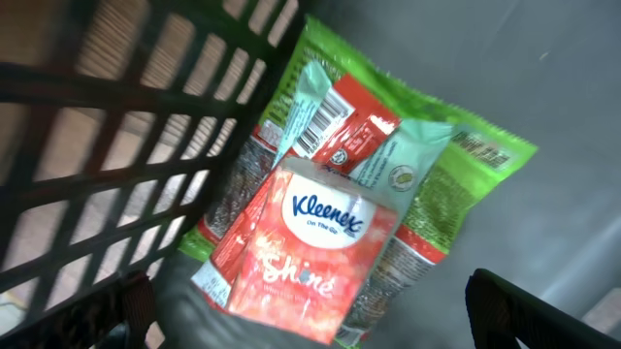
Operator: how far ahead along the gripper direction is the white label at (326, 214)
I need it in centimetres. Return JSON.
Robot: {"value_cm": 3.6}
